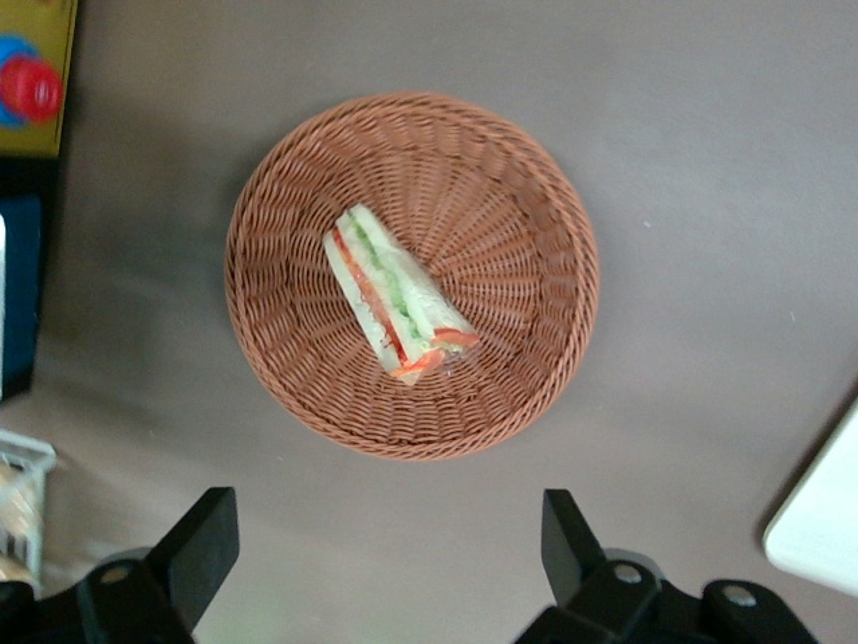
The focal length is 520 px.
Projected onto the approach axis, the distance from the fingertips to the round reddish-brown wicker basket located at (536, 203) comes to 254 millimeters.
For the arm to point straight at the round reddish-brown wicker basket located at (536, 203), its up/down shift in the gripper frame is 108 millimeters up.
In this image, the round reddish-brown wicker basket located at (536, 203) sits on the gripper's right.
